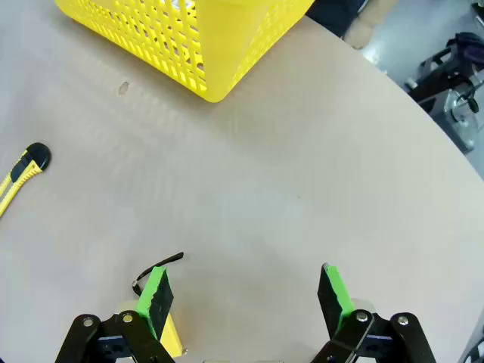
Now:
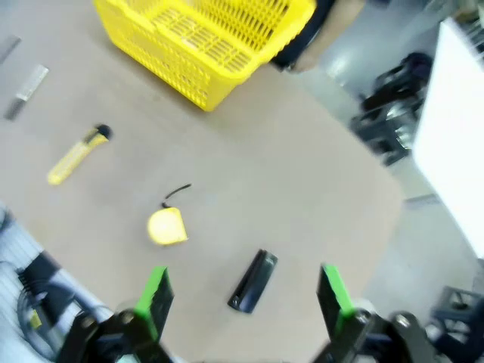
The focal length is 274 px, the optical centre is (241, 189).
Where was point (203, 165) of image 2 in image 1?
[210, 208]
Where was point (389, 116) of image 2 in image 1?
[447, 106]
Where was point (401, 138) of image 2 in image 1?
[464, 132]
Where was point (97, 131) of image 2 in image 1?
[27, 157]
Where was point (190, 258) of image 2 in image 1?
out of view
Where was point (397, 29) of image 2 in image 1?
[432, 11]
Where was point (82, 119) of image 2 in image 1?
[14, 136]
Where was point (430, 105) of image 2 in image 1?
out of view
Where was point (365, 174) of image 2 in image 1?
[469, 196]
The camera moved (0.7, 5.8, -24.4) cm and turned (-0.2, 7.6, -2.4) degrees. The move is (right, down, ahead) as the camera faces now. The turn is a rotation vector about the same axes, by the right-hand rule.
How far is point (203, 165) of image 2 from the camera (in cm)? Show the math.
Same point in image 1: (210, 208)
Lens distortion: small
With the camera's turn undone = (210, 208) rotated by (0.2, -7.6, 2.4) degrees = (172, 205)
Parallax in y = 205 - 165 = 40 px
Pixels from centre = 205 - 189 = 16 px
Depth = (focal length * move down - pixels from centre * move ahead) / parallax = (274 * 5.8 - 16 * (-24.4)) / 40 = (1589.2 - (-390.4)) / 40 = 1979.6 / 40 = 49.5 cm
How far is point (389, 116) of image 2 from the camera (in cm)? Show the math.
Same point in image 1: (447, 106)
Lens distortion: too large to triangulate
Estimated depth ~ 133.7 cm
